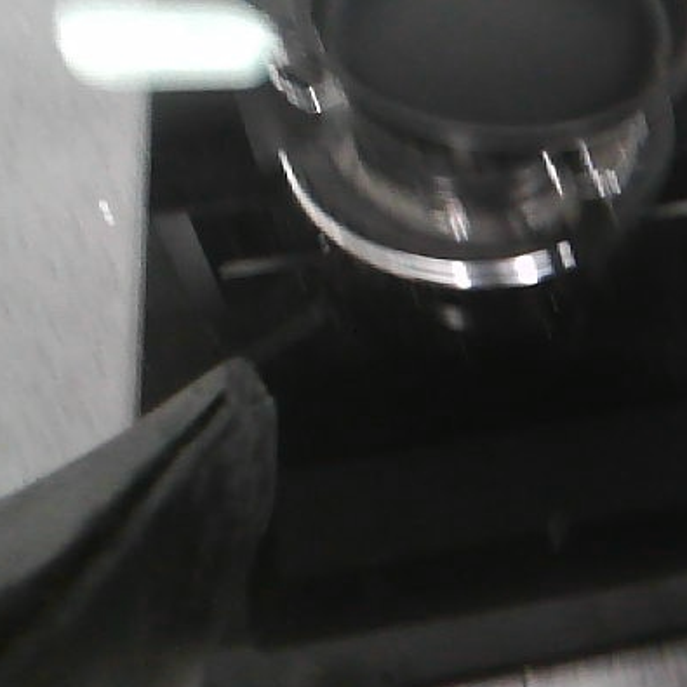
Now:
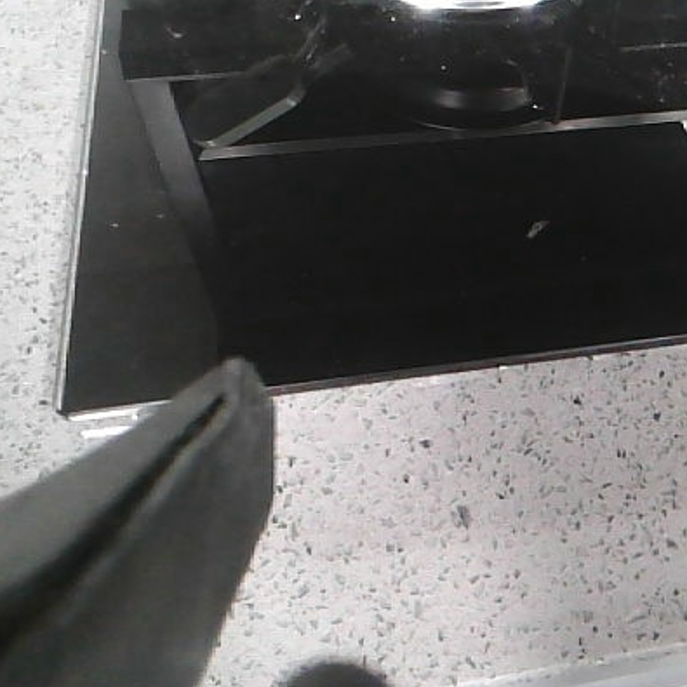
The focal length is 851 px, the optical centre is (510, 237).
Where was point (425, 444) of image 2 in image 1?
out of view
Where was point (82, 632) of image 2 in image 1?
on the gripper
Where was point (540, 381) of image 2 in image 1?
out of view
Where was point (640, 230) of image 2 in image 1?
[660, 539]
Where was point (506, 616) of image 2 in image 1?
out of view
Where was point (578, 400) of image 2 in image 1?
out of view
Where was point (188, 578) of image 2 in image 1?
on the gripper
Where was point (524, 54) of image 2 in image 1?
[542, 336]
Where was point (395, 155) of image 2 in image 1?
[424, 465]
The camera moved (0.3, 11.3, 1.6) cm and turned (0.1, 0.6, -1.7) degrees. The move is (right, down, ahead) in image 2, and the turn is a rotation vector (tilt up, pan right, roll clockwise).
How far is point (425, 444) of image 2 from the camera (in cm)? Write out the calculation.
Match in image 1: out of view, so can't triangulate
Depth ~ 24.6 cm
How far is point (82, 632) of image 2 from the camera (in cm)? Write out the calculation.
Match in image 1: it moves with the camera, so can't triangulate
Depth ~ 7.1 cm
